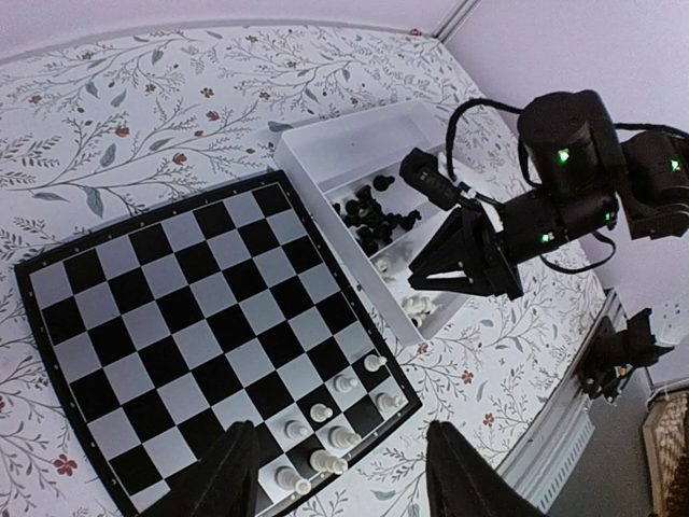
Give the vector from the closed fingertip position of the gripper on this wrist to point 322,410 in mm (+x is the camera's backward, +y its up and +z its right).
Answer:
(-190, -78, -16)

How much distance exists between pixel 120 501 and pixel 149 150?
1.059 ft

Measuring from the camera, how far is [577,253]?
2.111ft

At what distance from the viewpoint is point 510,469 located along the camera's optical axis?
0.370 metres

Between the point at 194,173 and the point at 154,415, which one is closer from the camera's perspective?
the point at 154,415

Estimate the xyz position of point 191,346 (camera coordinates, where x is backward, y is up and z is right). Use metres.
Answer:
(-0.269, -0.074, -0.119)

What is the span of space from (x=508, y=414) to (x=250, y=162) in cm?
43.4

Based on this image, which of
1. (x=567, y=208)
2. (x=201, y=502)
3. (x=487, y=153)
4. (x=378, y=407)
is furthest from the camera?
(x=487, y=153)

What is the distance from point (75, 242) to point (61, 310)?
5.9 centimetres

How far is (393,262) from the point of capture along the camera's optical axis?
1.323ft

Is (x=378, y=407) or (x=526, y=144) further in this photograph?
(x=378, y=407)

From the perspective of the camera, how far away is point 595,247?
674mm

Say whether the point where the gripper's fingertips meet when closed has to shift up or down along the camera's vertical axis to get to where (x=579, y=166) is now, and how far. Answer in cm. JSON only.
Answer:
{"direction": "up", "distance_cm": 11.2}

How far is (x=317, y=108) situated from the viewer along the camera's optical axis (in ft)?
1.519

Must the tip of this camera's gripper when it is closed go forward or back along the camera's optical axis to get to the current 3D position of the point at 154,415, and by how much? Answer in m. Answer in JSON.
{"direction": "forward", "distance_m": 0.141}

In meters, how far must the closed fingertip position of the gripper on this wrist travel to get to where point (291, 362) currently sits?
0.215

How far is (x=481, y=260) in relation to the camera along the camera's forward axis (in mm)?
291

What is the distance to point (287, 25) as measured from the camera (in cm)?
52.9

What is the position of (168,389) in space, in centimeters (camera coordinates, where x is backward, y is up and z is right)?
(-24.7, -10.4, -13.3)

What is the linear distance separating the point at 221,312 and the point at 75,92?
0.310 m

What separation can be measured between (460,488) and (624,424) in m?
0.752

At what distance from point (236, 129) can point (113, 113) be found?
144mm

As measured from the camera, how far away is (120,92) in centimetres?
34.1

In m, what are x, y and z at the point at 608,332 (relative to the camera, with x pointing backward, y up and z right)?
(-0.579, -0.155, 0.524)

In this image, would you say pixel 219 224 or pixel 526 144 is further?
pixel 219 224

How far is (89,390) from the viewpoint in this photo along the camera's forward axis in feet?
0.717

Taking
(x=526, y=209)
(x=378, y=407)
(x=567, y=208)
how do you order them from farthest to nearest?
1. (x=378, y=407)
2. (x=526, y=209)
3. (x=567, y=208)
